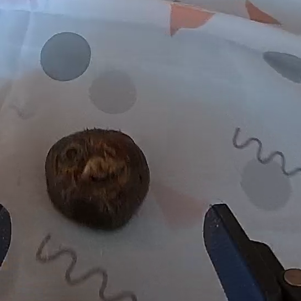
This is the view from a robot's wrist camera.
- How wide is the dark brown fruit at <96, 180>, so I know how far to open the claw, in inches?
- About 1.8 in, judging by the image.
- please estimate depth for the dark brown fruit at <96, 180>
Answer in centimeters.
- Roughly 13.8 cm.
